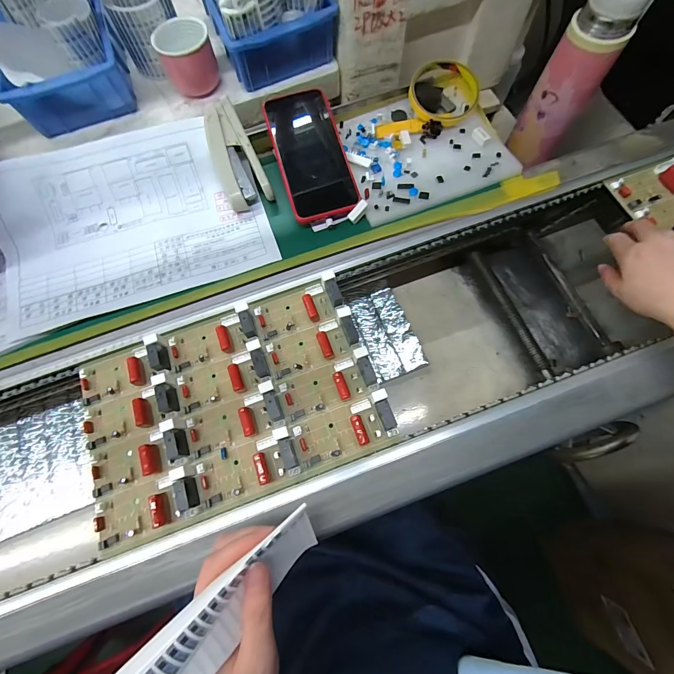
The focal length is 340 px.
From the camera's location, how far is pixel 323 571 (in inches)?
16.76

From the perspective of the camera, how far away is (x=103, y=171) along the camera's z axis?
0.37 metres

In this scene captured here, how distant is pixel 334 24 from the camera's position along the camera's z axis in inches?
14.82

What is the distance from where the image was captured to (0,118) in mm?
414

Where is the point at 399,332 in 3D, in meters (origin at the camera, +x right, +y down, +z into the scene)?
(0.081, -0.006, 0.451)

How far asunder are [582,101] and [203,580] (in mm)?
612

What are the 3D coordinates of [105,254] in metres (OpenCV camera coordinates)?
(-0.262, -0.094, 0.367)

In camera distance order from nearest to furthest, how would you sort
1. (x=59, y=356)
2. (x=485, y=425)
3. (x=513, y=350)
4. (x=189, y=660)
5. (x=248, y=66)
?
(x=189, y=660) < (x=485, y=425) < (x=59, y=356) < (x=248, y=66) < (x=513, y=350)

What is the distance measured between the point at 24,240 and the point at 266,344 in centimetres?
30.2

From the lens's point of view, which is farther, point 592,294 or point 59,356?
point 592,294

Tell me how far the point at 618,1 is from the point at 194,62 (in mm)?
440

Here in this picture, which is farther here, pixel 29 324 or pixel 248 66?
pixel 248 66

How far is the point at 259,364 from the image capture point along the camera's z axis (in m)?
0.32

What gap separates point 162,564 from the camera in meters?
0.28

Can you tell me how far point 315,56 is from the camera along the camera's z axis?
399 mm

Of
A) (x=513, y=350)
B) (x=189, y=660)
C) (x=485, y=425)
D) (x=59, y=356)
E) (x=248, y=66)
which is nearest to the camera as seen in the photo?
(x=189, y=660)

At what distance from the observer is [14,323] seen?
335 mm

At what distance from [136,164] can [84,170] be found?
58 millimetres

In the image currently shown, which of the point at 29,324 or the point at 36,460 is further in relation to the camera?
the point at 36,460

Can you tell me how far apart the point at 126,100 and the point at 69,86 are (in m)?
0.06

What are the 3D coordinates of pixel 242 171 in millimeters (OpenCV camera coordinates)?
(-108, -189, 376)

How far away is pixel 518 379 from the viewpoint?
1.433 feet

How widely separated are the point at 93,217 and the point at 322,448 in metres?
0.37
